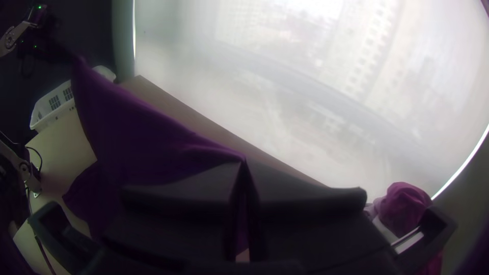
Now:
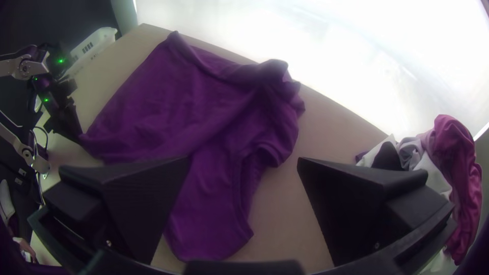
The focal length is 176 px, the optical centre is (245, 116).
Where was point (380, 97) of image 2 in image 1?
[348, 168]
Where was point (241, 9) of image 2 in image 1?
[228, 85]
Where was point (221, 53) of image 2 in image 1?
[207, 128]
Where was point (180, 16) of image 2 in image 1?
[174, 80]
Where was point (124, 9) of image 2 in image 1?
[124, 55]
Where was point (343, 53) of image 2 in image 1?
[316, 131]
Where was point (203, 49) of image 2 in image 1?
[191, 122]
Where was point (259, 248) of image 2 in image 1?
out of view
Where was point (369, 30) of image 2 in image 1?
[341, 109]
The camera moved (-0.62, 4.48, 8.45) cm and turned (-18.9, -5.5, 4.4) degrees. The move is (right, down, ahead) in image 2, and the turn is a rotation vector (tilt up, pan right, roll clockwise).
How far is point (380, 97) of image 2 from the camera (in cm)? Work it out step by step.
In image 1: (348, 168)
Lens distortion: too large to triangulate
Depth ~ 46.3 cm
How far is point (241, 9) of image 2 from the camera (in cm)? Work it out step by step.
In image 1: (228, 85)
Lens distortion: too large to triangulate
Depth ~ 57.7 cm
